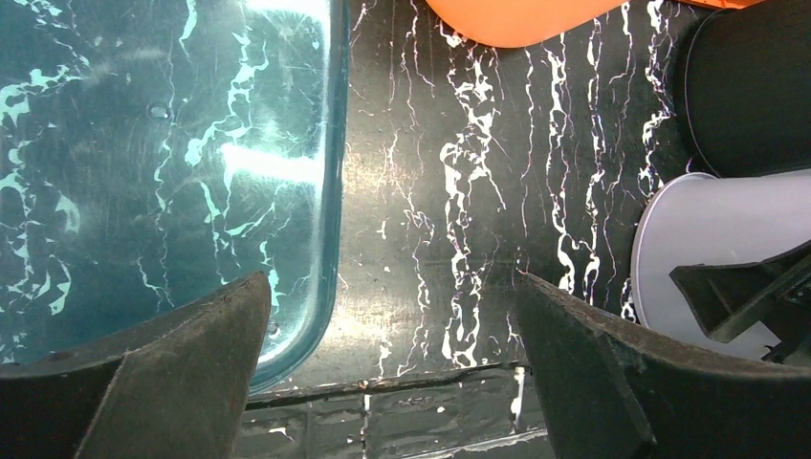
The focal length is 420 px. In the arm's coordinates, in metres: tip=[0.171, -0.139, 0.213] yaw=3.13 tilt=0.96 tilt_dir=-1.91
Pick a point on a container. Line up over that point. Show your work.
Container: at (173, 99)
Where the gripper would land: (289, 258)
Offset right in the image ≈ -0.084 m
Offset up in the image ≈ 0.116 m
Image right, in the arm's axes = (cos(yaw), sin(yaw)) = (cos(3.13), sin(3.13)) = (-1.000, 0.012)
Image up, in the arm's axes = (-sin(yaw), cos(yaw)) = (-0.012, -1.000)
Move = offset right × image right + offset up × image up = -0.084 × (-1.000, 0.012) + 0.116 × (-0.012, -1.000) = (0.083, -0.117) m
Goal = tip + move = (0.171, -0.139) + (0.083, -0.117) = (0.254, -0.256) m
Distance to move = √(0.083² + (-0.117)²) = 0.143 m
Lined up already (within 0.02 m)? 0.143 ≥ 0.02, so no
